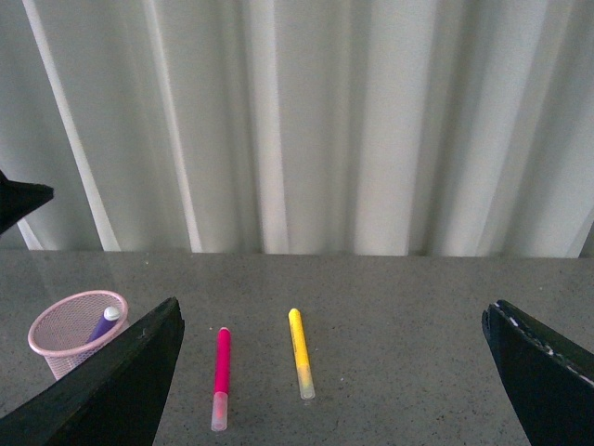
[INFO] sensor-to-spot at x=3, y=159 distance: 0.572 m
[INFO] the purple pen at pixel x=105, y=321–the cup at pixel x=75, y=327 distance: 0.051 m
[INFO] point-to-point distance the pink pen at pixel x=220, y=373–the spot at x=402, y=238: 0.380 m
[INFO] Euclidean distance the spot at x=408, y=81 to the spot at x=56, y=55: 0.471 m
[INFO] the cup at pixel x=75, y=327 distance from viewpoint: 0.393 m
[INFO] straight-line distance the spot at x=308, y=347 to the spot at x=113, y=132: 0.438 m
